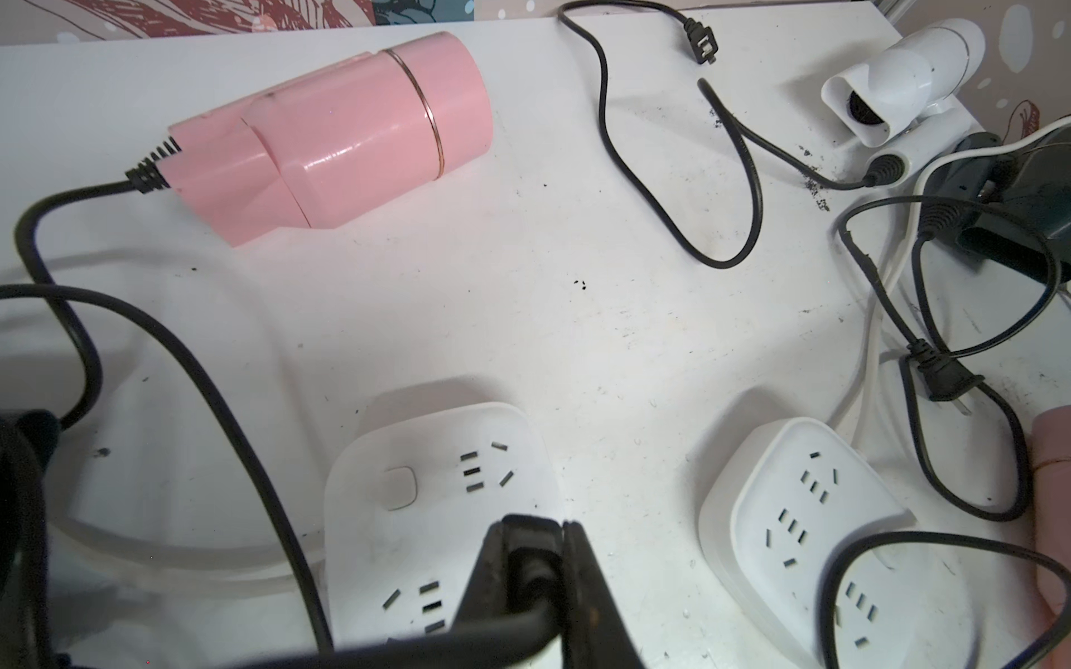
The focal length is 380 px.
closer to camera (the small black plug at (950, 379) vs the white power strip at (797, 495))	the white power strip
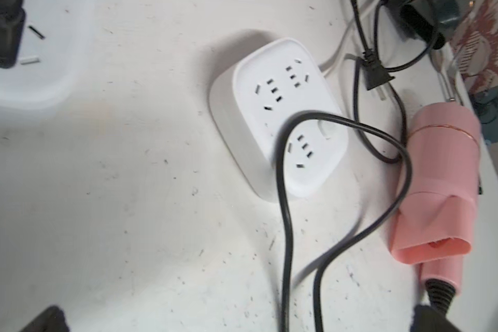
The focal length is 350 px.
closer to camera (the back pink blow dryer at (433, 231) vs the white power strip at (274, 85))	the white power strip
